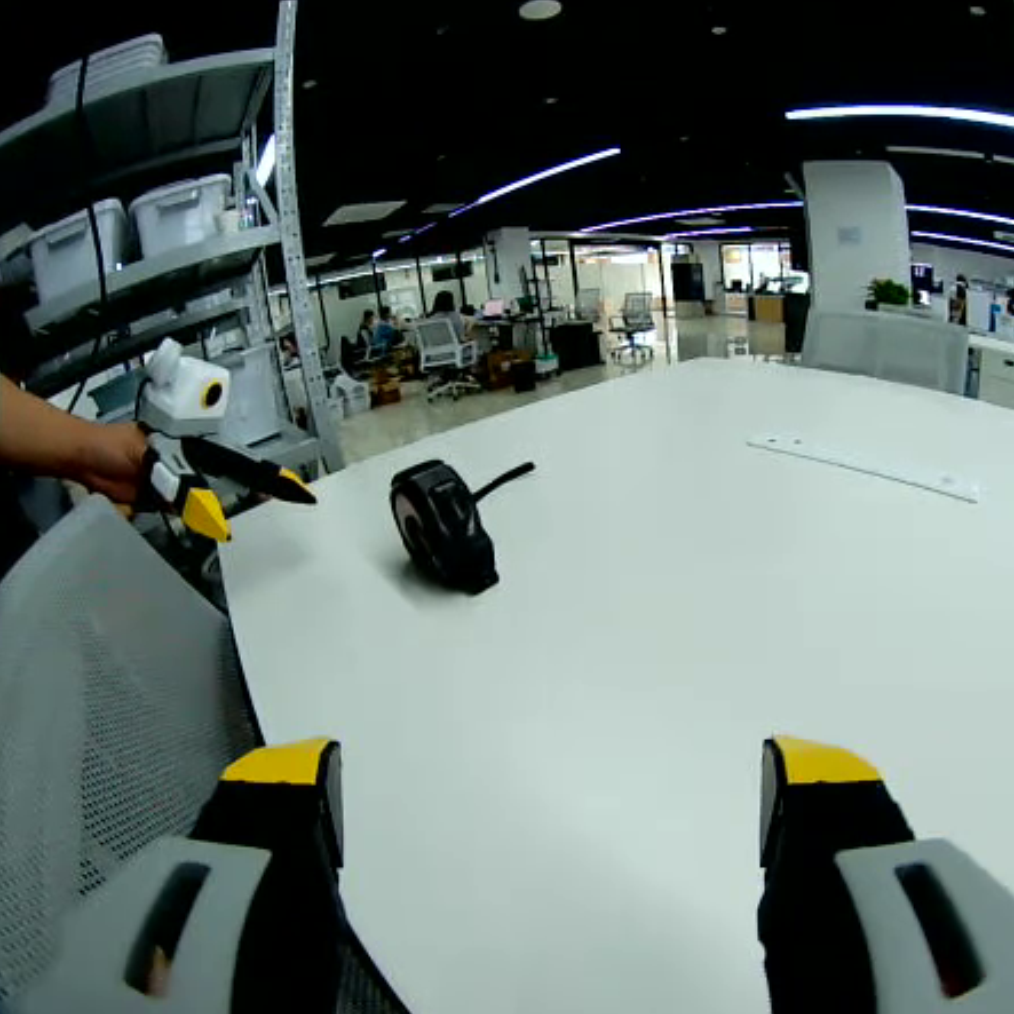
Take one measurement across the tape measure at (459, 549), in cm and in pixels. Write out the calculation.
Actual size ≈ 8.4 cm
Endpoints: (458, 591), (461, 477)
Size in the image = √((461 - 458)² + (591 - 477)²) = 114 px
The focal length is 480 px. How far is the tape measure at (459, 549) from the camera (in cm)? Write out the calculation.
Depth = focal length · actual size / size in the image = 480 · 8.4 / 114 = 35.4 cm
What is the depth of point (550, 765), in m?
0.208
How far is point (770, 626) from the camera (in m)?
0.274
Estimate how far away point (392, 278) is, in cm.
523.0
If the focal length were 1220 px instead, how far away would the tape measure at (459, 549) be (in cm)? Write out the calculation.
Depth = focal length · actual size / size in the image = 1220 · 8.4 / 114 = 89.9 cm
